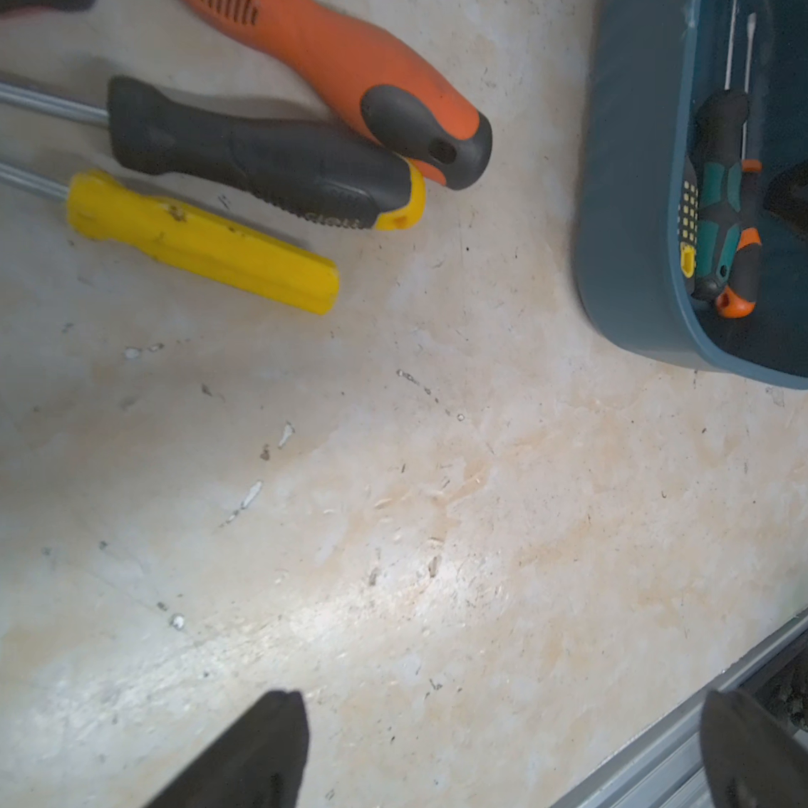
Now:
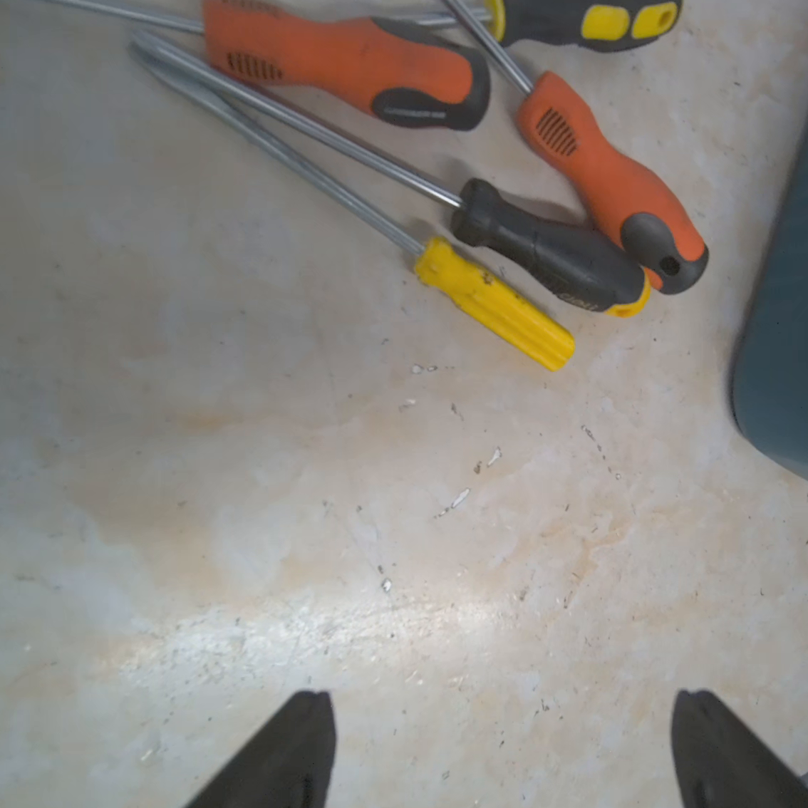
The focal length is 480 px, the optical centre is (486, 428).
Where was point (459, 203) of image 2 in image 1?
[105, 118]
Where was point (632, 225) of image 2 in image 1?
[373, 106]
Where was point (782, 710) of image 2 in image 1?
[710, 601]
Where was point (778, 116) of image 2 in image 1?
out of view
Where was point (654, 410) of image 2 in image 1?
[488, 331]
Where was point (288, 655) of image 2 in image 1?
[58, 742]
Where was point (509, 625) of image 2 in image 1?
[363, 615]
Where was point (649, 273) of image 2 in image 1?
[418, 166]
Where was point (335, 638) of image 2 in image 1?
[122, 701]
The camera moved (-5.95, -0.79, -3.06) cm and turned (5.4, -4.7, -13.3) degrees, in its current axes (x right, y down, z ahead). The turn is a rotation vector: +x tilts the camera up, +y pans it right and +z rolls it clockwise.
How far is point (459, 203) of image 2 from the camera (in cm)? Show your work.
Match in image 1: (105, 118)
Lens distortion: small, but non-square pixels can throw off triangulation
Depth by eye ≈ 17.0 cm
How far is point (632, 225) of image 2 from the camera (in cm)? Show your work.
Match in image 1: (373, 106)
Lens distortion: small, but non-square pixels can throw off triangulation
Depth by eye ≈ 19.0 cm
